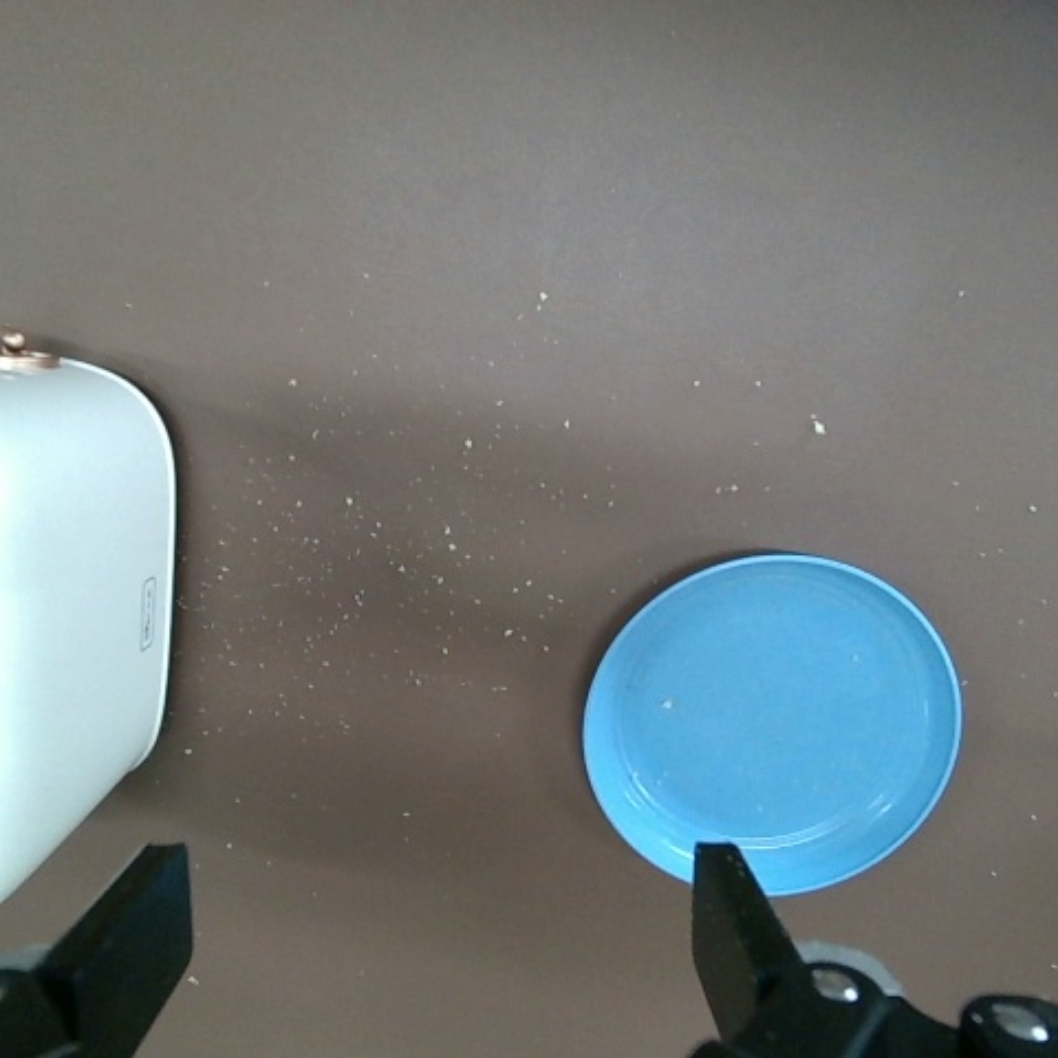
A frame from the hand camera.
estimated width of the blue plate: 198 mm.
depth reading for the blue plate: 467 mm.
